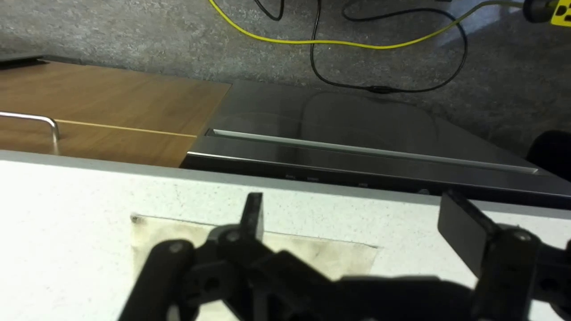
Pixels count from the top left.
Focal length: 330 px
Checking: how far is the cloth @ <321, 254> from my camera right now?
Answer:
403 mm
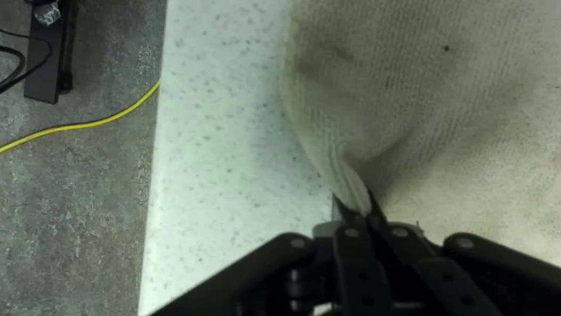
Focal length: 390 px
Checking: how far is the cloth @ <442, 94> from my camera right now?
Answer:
149 mm
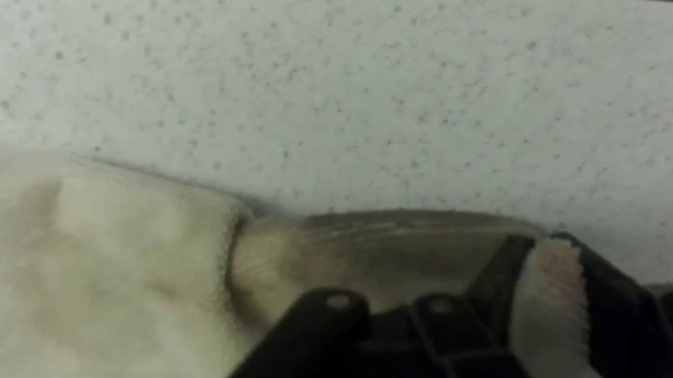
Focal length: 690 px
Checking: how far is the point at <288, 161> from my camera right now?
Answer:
213 mm
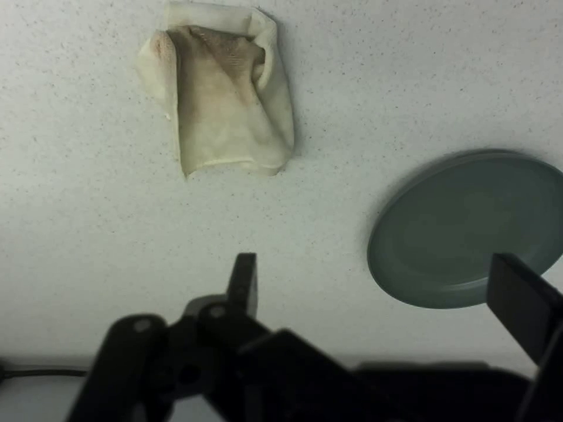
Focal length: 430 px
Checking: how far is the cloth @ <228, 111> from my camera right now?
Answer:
421 mm
